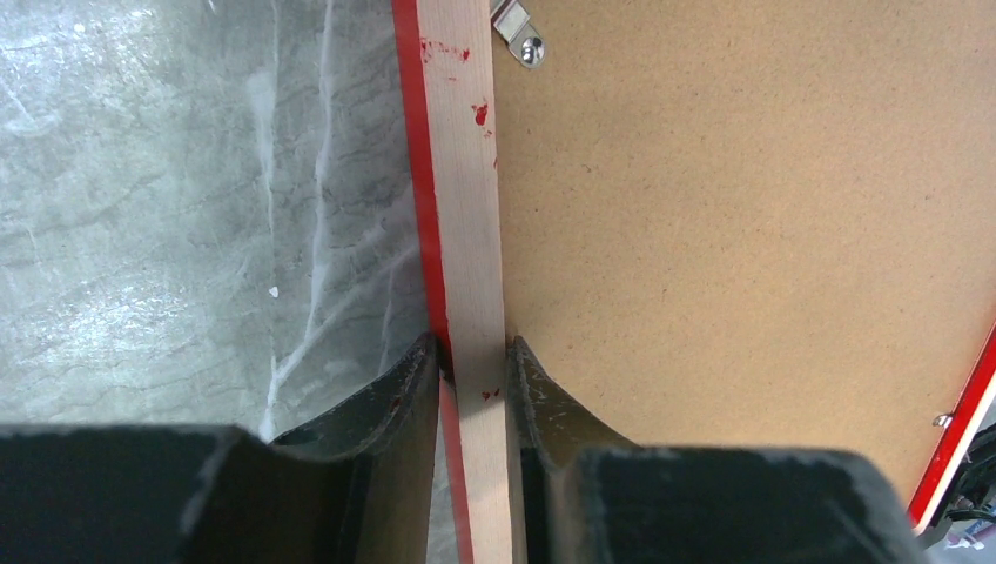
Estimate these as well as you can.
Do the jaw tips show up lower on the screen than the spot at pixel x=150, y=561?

no

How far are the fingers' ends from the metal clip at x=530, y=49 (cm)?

8.0 cm

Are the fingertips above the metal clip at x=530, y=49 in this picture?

no

